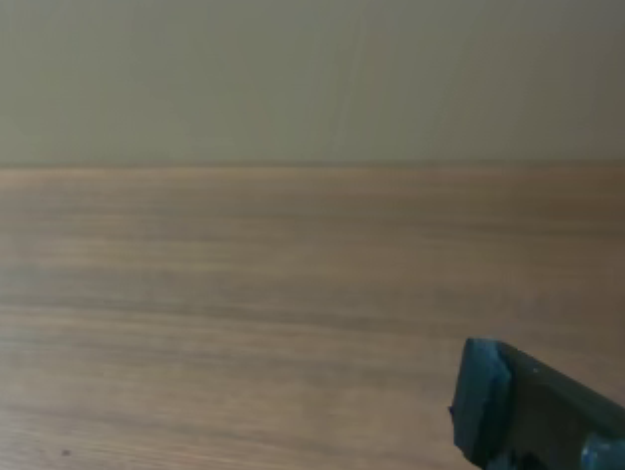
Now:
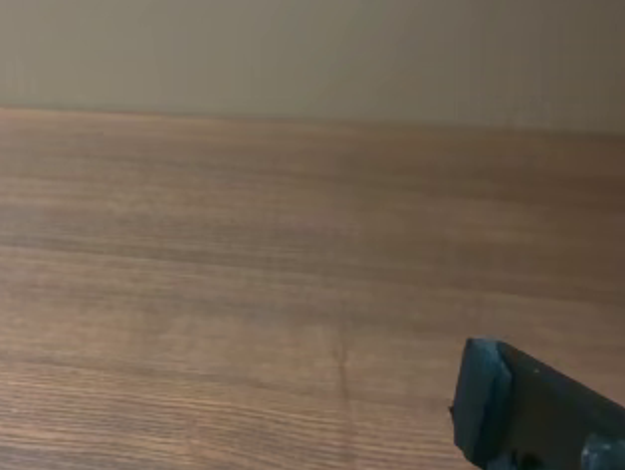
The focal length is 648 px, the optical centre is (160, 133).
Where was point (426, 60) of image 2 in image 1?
[592, 94]
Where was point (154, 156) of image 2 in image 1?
[306, 212]
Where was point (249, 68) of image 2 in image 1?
[396, 115]
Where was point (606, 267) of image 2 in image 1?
out of view
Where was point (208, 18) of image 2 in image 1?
[349, 70]
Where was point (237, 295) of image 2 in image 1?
[407, 365]
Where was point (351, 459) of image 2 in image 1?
out of view
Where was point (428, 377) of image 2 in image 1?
out of view
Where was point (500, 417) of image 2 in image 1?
on the gripper
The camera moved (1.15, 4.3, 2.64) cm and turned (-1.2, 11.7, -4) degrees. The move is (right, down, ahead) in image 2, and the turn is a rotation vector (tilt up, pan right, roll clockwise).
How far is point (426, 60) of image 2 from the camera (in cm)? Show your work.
Same point in image 1: (592, 94)
Lens distortion: small
Without the rotation = (592, 94) rotated by (1.2, -11.7, 4) degrees = (424, 108)
Disparity in y = 108 - 60 = 48 px
Pixels from centre = 108 - 133 = -25 px
Depth = (focal length · move down - pixels from centre · move ahead) / disparity = (648 · 4.3 - (-25) · 2.64) / 48 = (2786.4 - (-66)) / 48 = 2852.4 / 48 = 59.4 cm
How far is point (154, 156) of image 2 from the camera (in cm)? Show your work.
Same point in image 1: (306, 212)
Lens distortion: small
Without the rotation = (306, 212) rotated by (1.2, -11.7, 4) degrees = (166, 202)
Disparity in y = 202 - 156 = 46 px
Pixels from centre = 202 - 133 = 69 px
Depth = (focal length · move down - pixels from centre · move ahead) / disparity = (648 · 4.3 - 69 · 2.64) / 46 = (2786.4 - 182.16) / 46 = 2604.24 / 46 = 56.6 cm
